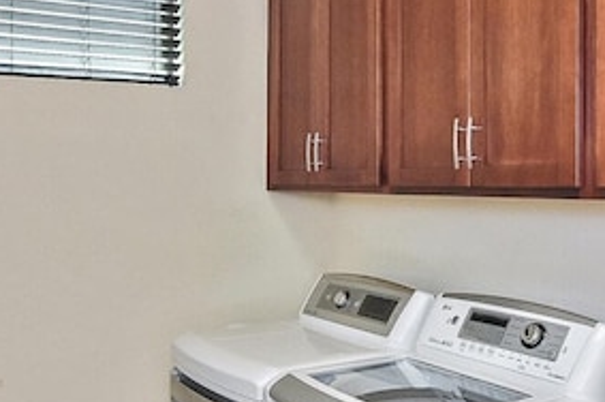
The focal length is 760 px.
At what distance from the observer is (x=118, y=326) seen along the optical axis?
2587mm

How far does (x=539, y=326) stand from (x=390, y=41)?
870 millimetres

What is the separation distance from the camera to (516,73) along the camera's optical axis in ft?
5.57

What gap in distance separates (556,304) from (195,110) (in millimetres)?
1392

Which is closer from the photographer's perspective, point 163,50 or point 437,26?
point 437,26

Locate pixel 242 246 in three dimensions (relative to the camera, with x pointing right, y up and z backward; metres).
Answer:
(-0.22, -0.17, -2.80)

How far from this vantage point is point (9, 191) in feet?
7.94

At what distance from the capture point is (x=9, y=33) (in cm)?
245

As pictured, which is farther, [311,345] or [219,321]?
[219,321]

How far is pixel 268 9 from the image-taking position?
2.80 meters

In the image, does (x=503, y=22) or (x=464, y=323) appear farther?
(x=464, y=323)

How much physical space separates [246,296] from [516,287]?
3.42 ft

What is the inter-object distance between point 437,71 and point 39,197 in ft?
4.34

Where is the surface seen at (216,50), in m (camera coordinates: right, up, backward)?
(-0.30, 0.54, -2.74)

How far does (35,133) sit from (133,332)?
0.73 metres

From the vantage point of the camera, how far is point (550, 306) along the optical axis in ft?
6.55

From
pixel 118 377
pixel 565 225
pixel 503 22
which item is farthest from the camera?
pixel 118 377

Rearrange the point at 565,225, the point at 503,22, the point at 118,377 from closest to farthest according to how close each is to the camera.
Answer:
1. the point at 503,22
2. the point at 565,225
3. the point at 118,377

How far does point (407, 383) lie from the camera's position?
2023 millimetres

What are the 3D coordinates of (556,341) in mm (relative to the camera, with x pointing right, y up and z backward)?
(631, -347, -1845)

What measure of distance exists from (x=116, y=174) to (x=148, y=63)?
0.41 metres

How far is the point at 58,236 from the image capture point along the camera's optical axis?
2.49m

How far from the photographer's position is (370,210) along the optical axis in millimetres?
2837
